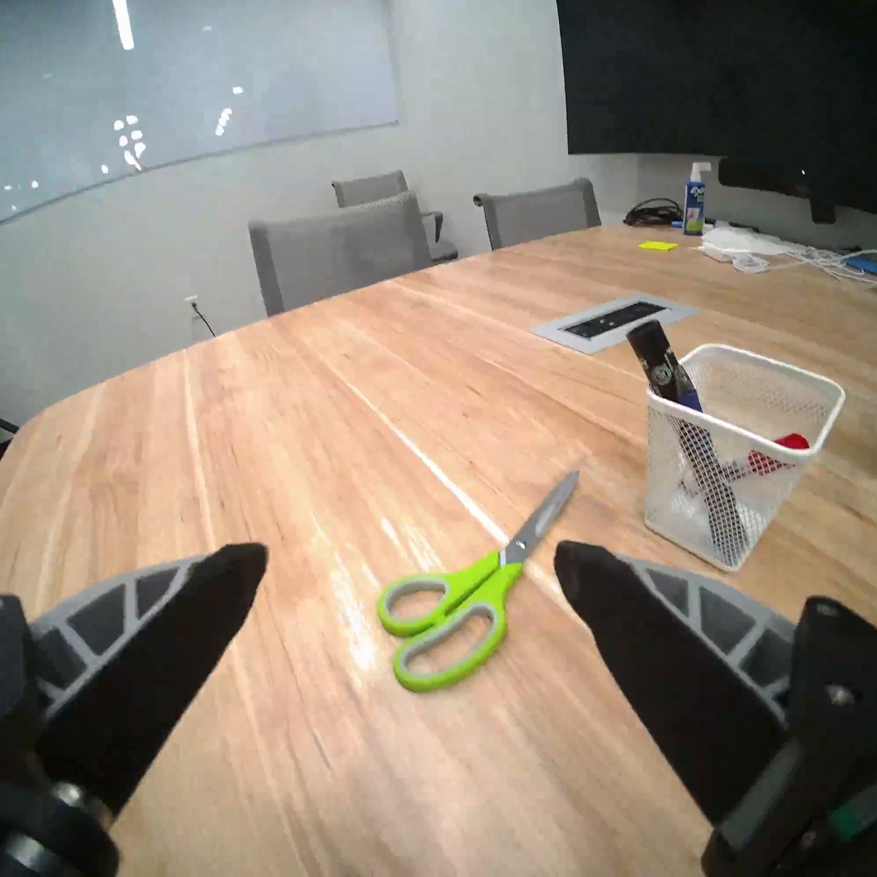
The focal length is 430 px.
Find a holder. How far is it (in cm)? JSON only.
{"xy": [743, 458], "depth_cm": 20.3}
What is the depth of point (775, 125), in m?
0.776
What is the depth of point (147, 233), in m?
2.047
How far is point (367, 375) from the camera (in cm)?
57.1
